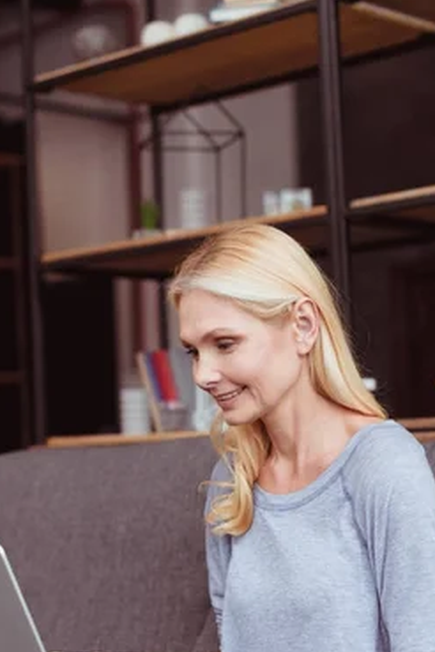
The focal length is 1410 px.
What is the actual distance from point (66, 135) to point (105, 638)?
4.05 m

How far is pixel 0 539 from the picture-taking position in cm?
266

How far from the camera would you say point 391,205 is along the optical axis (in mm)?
2655

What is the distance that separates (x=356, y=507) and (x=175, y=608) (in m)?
0.82

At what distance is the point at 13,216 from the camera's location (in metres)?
6.30

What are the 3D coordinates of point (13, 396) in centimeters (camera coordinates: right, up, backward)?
(-91, -31, -624)

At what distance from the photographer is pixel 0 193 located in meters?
6.30

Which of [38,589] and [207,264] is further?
[38,589]

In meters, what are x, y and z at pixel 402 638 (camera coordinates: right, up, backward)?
(0.20, -0.33, -1.50)

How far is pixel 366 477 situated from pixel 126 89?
2.09 meters

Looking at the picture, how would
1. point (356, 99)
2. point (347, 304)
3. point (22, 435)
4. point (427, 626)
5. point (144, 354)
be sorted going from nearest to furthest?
point (427, 626)
point (347, 304)
point (144, 354)
point (356, 99)
point (22, 435)

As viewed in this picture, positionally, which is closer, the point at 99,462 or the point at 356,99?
the point at 99,462

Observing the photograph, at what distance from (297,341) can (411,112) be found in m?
2.05

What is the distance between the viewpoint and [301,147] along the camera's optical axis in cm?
410

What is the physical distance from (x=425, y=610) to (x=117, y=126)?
15.8 ft

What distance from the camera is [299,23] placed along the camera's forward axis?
296 cm

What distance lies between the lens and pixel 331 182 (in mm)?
2715

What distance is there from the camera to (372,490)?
1.57m

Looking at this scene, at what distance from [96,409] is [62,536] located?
12.2 ft

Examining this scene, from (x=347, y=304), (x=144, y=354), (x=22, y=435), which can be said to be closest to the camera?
(x=347, y=304)

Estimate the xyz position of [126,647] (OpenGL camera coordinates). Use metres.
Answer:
(-0.15, -0.55, -2.38)

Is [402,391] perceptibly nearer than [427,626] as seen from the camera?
No

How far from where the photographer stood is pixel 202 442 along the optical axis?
248 cm
